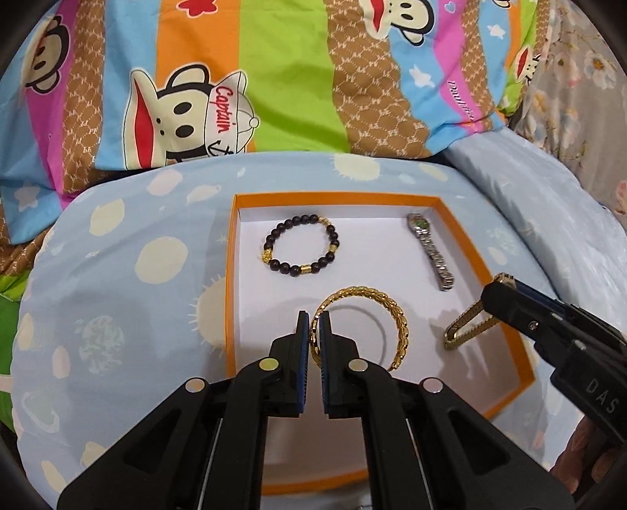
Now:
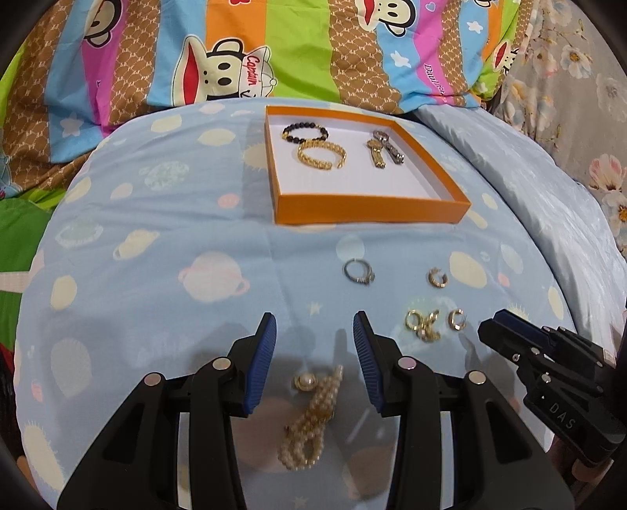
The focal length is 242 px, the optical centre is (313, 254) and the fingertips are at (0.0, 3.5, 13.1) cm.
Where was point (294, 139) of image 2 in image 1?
[282, 266]
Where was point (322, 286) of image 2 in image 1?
out of view
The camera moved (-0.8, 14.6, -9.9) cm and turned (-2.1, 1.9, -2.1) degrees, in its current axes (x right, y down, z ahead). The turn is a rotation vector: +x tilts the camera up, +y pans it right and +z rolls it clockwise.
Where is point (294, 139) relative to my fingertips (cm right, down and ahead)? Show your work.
In image 1: (282, 266)
Lens distortion: too large to triangulate
Depth by eye ≈ 27.7 cm
Right of the camera ≈ -2.3 cm
Down from the camera ≈ -14.4 cm
Offset = (right, down, depth) - fingertips = (-2.3, -14.4, 27.7) - (0.0, 3.5, 13.1) = (-2.3, -17.9, 14.6) cm
If I closed now, would that point be between the fingertips? no
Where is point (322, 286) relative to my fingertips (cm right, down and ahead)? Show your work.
In image 1: out of view, so can't triangulate
Depth by eye ≈ 16.9 cm
Right of the camera = (x - centre x) · depth / focal length = (322 - 313) · 16.9 / 242 = 0.6 cm
Down from the camera = (y - centre y) · depth / focal length = (286 - 254) · 16.9 / 242 = 2.2 cm
Offset = (right, down, depth) - fingertips = (0.6, 2.2, 16.9) - (0.0, 3.5, 13.1) = (0.6, -1.3, 3.8) cm
If I closed now, would that point be between the fingertips? no
